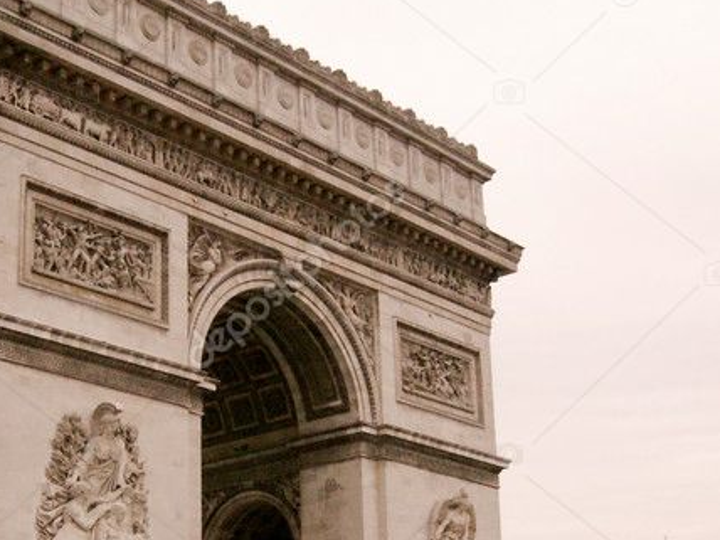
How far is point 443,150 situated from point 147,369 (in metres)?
14.0

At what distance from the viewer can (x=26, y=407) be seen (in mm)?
25336

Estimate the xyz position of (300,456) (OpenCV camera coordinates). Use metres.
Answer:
(-1.46, 4.59, 34.85)

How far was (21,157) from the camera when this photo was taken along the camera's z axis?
26.5 m

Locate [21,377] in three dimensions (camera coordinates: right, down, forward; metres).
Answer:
(-6.18, 1.95, 25.42)

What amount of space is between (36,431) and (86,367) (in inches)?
77.1

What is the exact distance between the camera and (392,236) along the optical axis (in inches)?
1442

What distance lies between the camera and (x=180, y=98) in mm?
30094

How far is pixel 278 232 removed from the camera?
32901 mm

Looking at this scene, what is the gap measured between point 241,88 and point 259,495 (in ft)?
33.9

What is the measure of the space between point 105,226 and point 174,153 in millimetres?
2897

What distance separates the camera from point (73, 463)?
25911 mm

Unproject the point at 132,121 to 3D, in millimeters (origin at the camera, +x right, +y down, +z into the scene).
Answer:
(-4727, -3078, 29419)

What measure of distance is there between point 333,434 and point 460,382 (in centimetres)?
528

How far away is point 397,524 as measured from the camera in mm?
33841

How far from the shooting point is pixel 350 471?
111ft

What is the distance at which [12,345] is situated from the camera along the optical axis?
25.4 m

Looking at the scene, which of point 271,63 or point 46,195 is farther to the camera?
point 271,63

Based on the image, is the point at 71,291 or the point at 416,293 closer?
the point at 71,291

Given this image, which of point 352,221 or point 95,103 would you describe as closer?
point 95,103

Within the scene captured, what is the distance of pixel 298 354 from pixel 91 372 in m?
8.42
